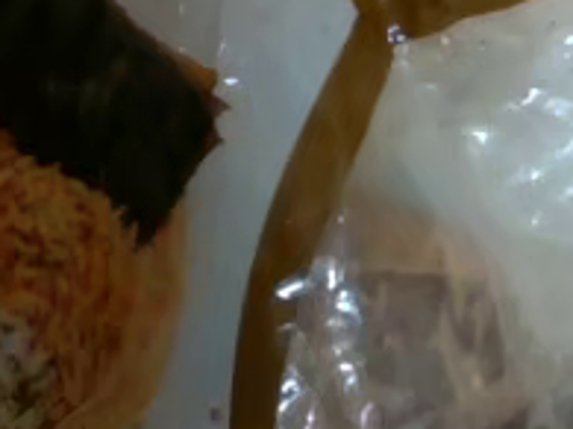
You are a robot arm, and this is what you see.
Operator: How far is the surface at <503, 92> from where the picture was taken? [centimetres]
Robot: 8.5 centimetres
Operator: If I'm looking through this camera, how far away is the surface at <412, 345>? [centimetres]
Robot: 8.3 centimetres
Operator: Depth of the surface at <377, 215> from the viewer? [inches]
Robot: 3.3 inches
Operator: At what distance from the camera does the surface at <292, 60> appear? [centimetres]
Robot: 7.4 centimetres
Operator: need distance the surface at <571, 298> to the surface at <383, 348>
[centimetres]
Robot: 2.0 centimetres
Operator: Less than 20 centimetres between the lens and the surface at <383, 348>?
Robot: yes
